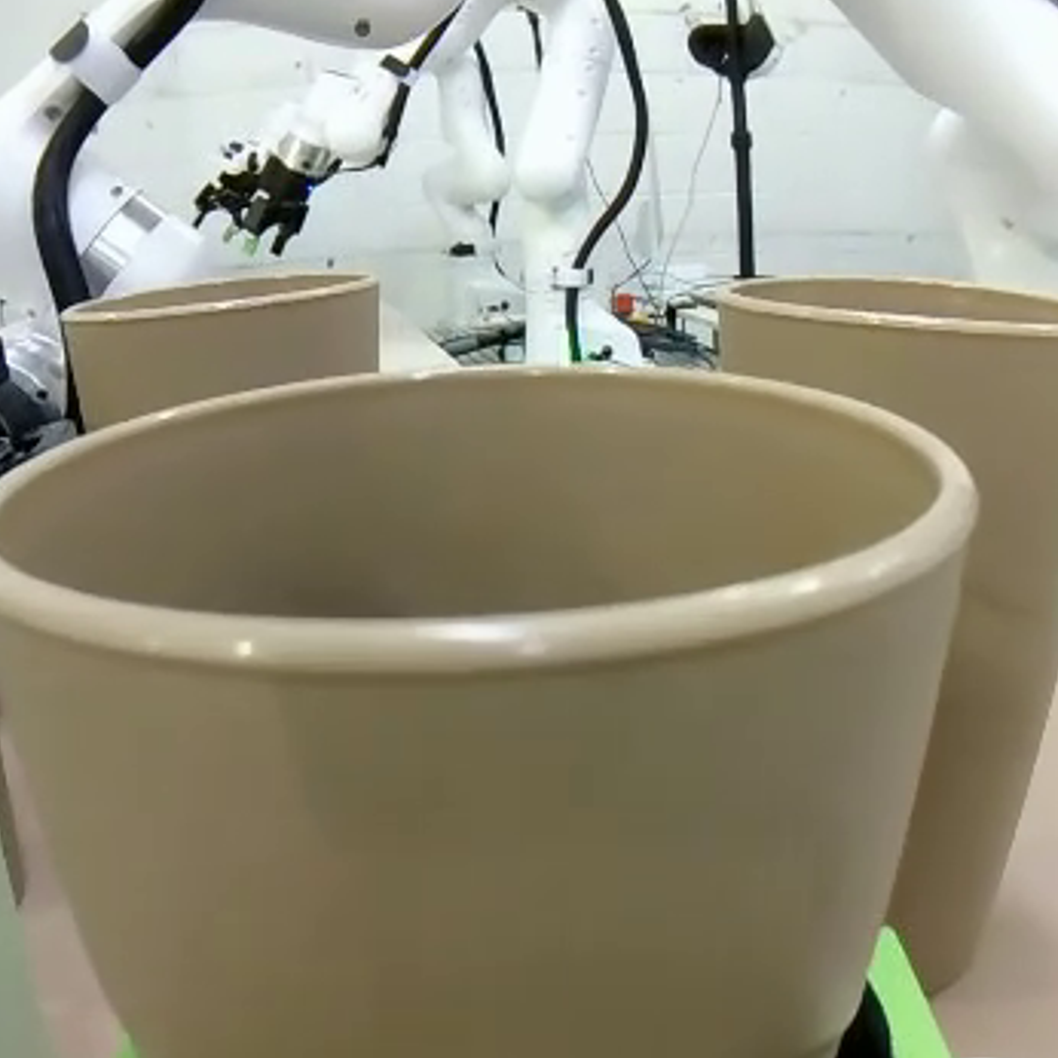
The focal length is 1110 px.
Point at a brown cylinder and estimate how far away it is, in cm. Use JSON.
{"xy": [209, 340], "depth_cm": 25.5}
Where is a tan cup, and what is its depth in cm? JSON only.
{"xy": [472, 723], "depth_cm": 5.9}
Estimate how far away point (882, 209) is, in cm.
332.6
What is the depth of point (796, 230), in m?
3.298
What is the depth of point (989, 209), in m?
0.640
